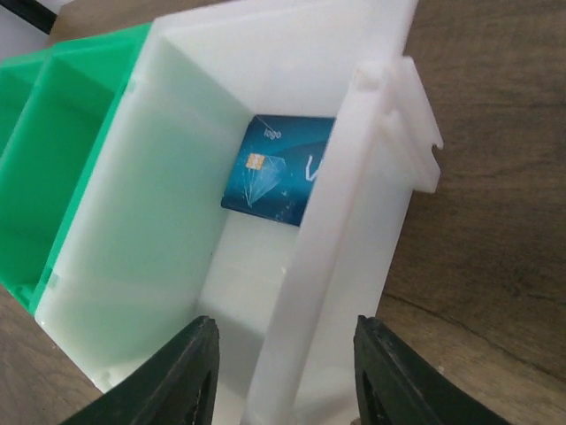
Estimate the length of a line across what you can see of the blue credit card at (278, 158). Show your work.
Real size ≈ 5.6 cm
Edges: (259, 216), (293, 117)
Apparent size = √((293 − 259)² + (216 − 117)²) = 105 px
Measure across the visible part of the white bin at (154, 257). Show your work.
Real size ≈ 13.2 cm
Edges: (105, 142), (395, 242)
Apparent size = √((395 − 105)² + (242 − 142)²) = 307 px
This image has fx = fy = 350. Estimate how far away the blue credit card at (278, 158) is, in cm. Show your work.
Distance from the camera = focal length × real size / apparent size = 350 × 5.6 / 105 = 18.7 cm
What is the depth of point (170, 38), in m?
0.15
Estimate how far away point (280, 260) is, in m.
0.17
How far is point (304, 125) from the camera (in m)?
0.18
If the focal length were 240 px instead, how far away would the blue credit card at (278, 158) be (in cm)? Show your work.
Distance from the camera = focal length × real size / apparent size = 240 × 5.6 / 105 = 12.8 cm
